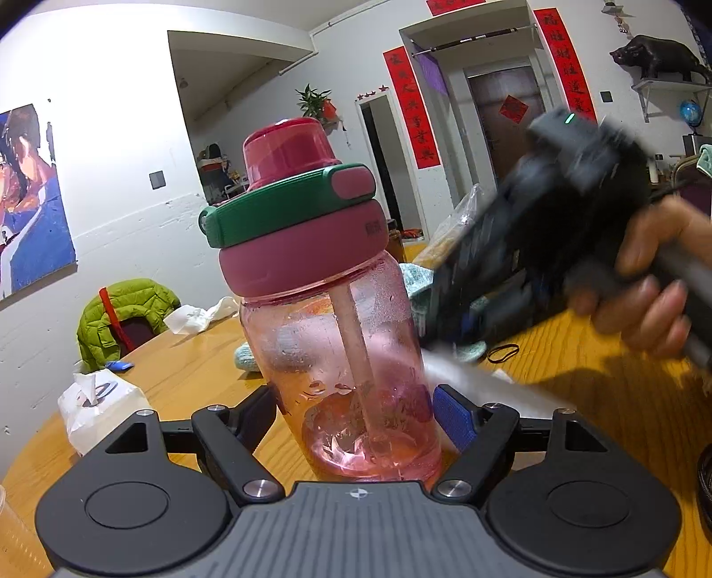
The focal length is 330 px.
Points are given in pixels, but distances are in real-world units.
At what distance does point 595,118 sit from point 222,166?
163.26 inches

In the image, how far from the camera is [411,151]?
276.0cm

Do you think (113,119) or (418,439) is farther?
(113,119)

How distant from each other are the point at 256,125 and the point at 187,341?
363.7cm

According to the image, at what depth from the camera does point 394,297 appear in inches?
4.33

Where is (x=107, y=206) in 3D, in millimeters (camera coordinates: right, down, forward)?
(-1286, -542, 1272)

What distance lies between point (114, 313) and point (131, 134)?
1.04 m

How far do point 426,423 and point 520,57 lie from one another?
4306 millimetres

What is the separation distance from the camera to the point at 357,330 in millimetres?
105

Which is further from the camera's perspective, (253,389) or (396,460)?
(253,389)

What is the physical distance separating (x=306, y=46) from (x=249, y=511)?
3.73m

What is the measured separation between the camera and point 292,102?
117.95 inches

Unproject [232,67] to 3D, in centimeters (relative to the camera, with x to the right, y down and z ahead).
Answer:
(-135.8, -264.1, 265.2)

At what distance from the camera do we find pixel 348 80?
265.9 centimetres

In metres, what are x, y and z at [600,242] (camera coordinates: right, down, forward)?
(0.117, -0.034, 0.126)

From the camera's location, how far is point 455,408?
11.0cm

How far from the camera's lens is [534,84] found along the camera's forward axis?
8.967 feet

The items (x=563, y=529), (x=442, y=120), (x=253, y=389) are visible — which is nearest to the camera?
(x=563, y=529)

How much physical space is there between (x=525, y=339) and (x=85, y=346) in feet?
5.26

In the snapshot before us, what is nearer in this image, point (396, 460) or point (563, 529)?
point (563, 529)

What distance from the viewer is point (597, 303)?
0.14 m

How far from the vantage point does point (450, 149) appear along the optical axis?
9.901ft

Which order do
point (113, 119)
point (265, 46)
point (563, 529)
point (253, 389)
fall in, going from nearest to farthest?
point (563, 529) < point (253, 389) < point (113, 119) < point (265, 46)
